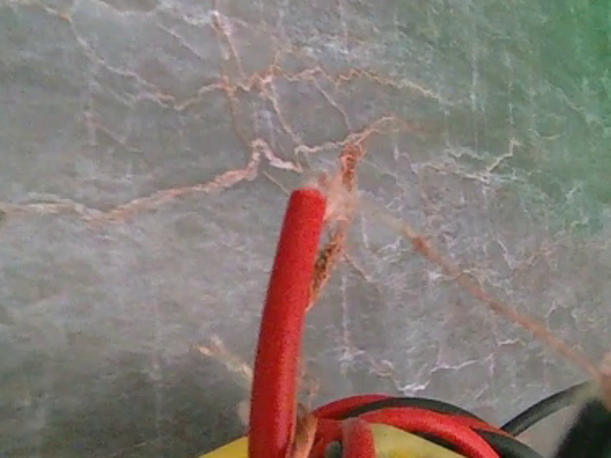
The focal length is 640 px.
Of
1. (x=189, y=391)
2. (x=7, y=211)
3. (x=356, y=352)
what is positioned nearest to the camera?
(x=7, y=211)

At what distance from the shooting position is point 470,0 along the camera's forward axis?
197 millimetres

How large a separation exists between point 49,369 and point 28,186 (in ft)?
0.10

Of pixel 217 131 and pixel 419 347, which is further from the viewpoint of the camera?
pixel 419 347

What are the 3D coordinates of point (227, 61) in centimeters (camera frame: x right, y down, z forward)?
(-1.6, -3.5, 13.5)

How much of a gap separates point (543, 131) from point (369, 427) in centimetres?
17.3

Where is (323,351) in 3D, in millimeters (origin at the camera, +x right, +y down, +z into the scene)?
(4, 28, 149)

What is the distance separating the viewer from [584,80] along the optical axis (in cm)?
24.7

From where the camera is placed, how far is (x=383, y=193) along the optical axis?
0.17 meters

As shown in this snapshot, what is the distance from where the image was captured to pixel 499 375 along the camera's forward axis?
0.649 feet

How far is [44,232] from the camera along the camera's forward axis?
10.9cm

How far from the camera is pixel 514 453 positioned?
0.355ft

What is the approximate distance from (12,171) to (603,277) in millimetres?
222

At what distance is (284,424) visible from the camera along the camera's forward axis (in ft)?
0.20

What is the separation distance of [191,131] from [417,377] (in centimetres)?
9.1

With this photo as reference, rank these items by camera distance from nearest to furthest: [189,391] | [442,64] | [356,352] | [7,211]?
1. [7,211]
2. [189,391]
3. [356,352]
4. [442,64]

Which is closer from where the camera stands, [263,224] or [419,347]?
[263,224]

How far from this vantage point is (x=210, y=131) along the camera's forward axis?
13.2 centimetres

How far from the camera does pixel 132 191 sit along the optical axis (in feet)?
0.39

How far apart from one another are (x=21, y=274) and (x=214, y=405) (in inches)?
1.81

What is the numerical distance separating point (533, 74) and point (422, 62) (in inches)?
2.47

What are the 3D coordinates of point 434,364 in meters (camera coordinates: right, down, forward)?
(0.036, 0.037, 0.177)

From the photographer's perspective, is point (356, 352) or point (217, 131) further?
point (356, 352)
